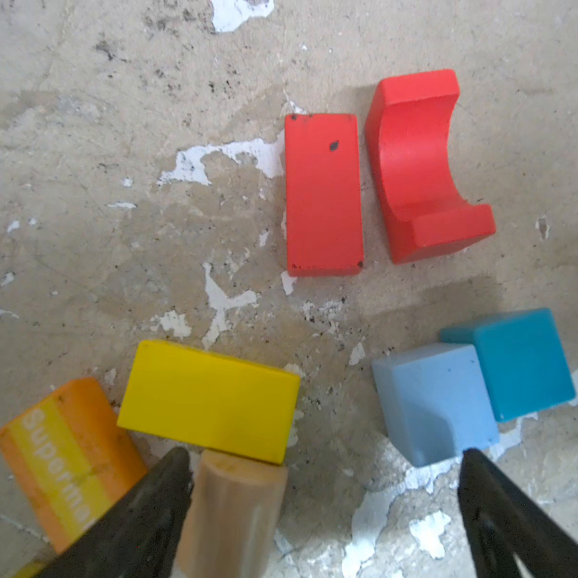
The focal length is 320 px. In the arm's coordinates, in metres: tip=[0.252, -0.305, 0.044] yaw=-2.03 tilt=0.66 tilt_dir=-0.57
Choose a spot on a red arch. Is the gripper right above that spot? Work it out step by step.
Red arch: pixel (420, 165)
Going straight down, the gripper lands at: (314, 441)
Error right in the image ≈ 0.043 m
Error up in the image ≈ 0.103 m
Image right, in the arm's axes = (cos(yaw), sin(yaw)) = (cos(-2.03), sin(-2.03)) = (-0.443, -0.896)
Image up, in the arm's axes = (-sin(yaw), cos(yaw)) = (0.896, -0.443)
Move = error right * image right + error up * image up = 0.043 * (-0.443, -0.896) + 0.103 * (0.896, -0.443) = (0.073, -0.084) m
Target = tip + move = (0.252, -0.305) + (0.073, -0.084) = (0.325, -0.389) m
Distance to move = sqrt(0.073^2 + (-0.084)^2) = 0.111 m
Lined up (within 0.02 m)? 0.111 >= 0.02, so no
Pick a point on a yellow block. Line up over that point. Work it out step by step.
Yellow block: pixel (209, 400)
Going straight down, the gripper lands at: (314, 441)
Error right in the image ≈ -0.037 m
Error up in the image ≈ 0.017 m
Image right, in the arm's axes = (cos(yaw), sin(yaw)) = (cos(-2.03), sin(-2.03)) = (-0.443, -0.896)
Image up, in the arm's axes = (-sin(yaw), cos(yaw)) = (0.896, -0.443)
Move = error right * image right + error up * image up = -0.037 * (-0.443, -0.896) + 0.017 * (0.896, -0.443) = (0.032, 0.026) m
Target = tip + move = (0.252, -0.305) + (0.032, 0.026) = (0.284, -0.279) m
Distance to move = sqrt(0.032^2 + 0.026^2) = 0.041 m
Lined up to begin with (within 0.02 m)? 0.041 >= 0.02, so no
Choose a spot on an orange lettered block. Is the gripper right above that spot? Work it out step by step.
Orange lettered block: pixel (70, 460)
Going straight down, the gripper lands at: (314, 441)
Error right in the image ≈ -0.081 m
Error up in the image ≈ 0.000 m
Image right, in the arm's axes = (cos(yaw), sin(yaw)) = (cos(-2.03), sin(-2.03)) = (-0.443, -0.896)
Image up, in the arm's axes = (-sin(yaw), cos(yaw)) = (0.896, -0.443)
Move = error right * image right + error up * image up = -0.081 * (-0.443, -0.896) + 0.000 * (0.896, -0.443) = (0.036, 0.073) m
Target = tip + move = (0.252, -0.305) + (0.036, 0.073) = (0.288, -0.232) m
Distance to move = sqrt(0.036^2 + 0.073^2) = 0.081 m
Lined up (within 0.02 m)? 0.081 >= 0.02, so no
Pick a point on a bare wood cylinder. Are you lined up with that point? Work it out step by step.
Bare wood cylinder: pixel (234, 516)
Going straight down, the gripper lands at: (314, 441)
Error right in the image ≈ -0.026 m
Error up in the image ≈ -0.013 m
Image right, in the arm's axes = (cos(yaw), sin(yaw)) = (cos(-2.03), sin(-2.03)) = (-0.443, -0.896)
Image up, in the arm's axes = (-sin(yaw), cos(yaw)) = (0.896, -0.443)
Move = error right * image right + error up * image up = -0.026 * (-0.443, -0.896) + (-0.013) * (0.896, -0.443) = (0.000, 0.029) m
Target = tip + move = (0.252, -0.305) + (0.000, 0.029) = (0.252, -0.276) m
Distance to move = sqrt(0.000^2 + 0.029^2) = 0.029 m
Lined up (within 0.02 m)? 0.029 >= 0.02, so no
